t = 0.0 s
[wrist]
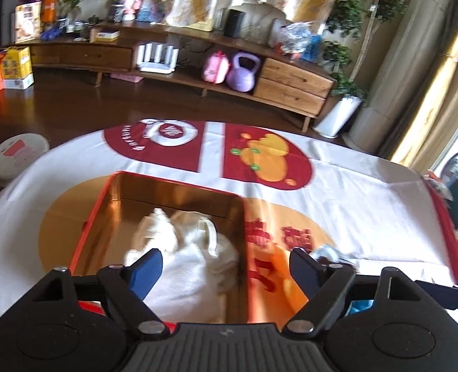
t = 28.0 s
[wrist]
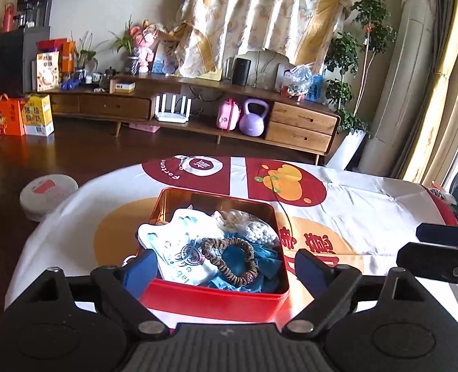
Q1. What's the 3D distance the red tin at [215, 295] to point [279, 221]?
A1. 25.3 cm

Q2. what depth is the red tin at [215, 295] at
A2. 25.7 cm

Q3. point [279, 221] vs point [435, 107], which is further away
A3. Point [435, 107]

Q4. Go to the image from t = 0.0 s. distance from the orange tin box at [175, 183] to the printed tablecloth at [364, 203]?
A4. 43.2 cm

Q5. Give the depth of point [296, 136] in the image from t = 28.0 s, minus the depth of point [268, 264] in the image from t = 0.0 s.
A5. 145.6 cm

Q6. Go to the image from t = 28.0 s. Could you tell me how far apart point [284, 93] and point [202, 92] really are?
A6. 65.0 cm

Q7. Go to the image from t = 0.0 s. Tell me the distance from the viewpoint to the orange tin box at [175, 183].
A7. 32.4 cm

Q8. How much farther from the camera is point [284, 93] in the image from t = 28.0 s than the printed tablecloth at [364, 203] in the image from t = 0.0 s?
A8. 127.4 cm

